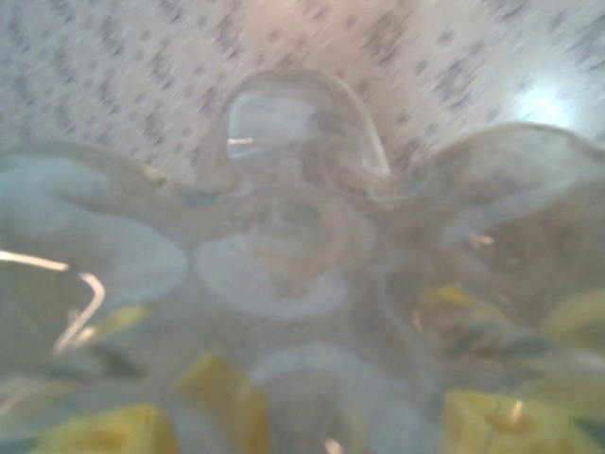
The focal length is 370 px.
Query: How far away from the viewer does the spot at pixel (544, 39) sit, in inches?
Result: Approx. 12.9 inches
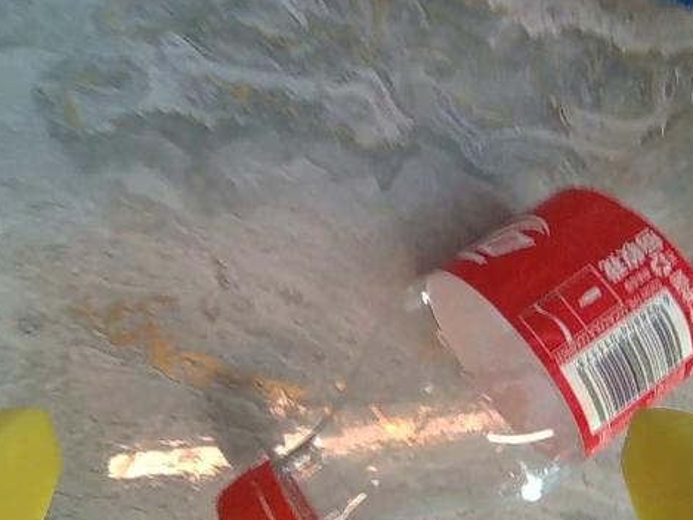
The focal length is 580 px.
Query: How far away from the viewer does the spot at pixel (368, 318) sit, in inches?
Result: Approx. 7.2 inches
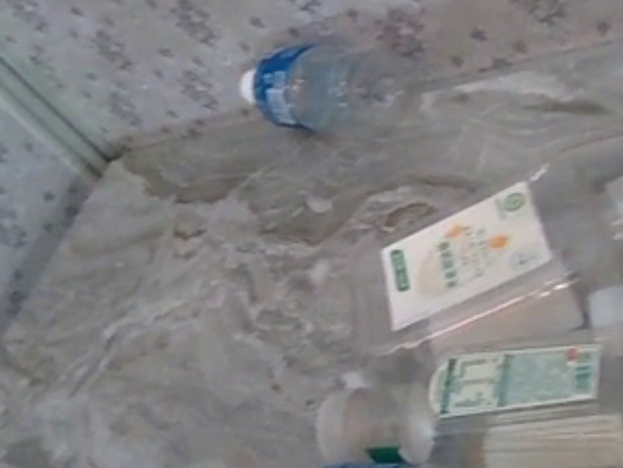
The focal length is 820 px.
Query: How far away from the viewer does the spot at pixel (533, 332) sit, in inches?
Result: Approx. 14.6 inches
